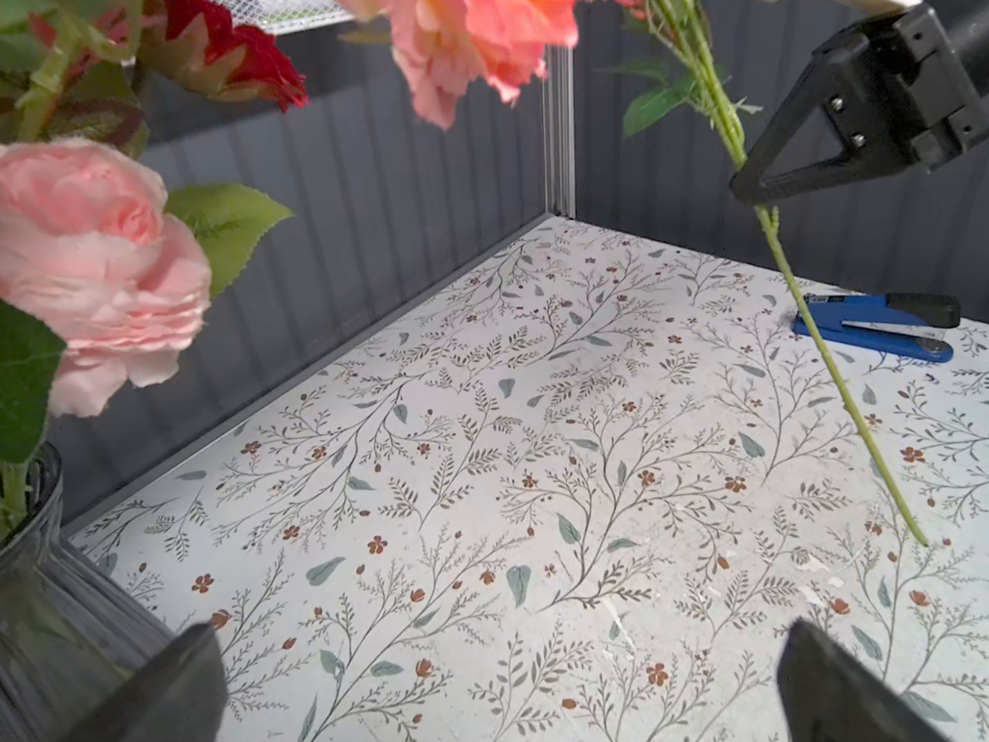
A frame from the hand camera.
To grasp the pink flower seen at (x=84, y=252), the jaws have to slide left.
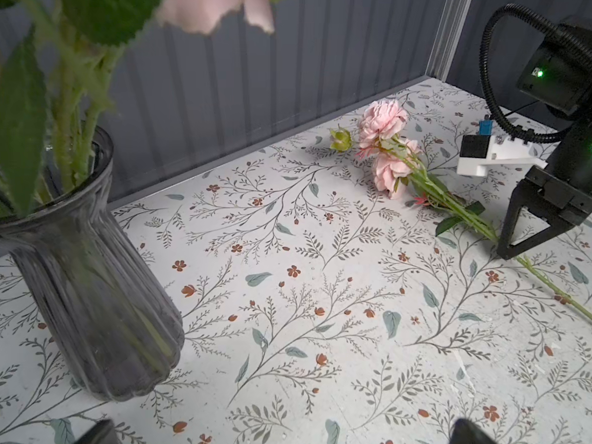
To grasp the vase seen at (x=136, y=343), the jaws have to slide left.
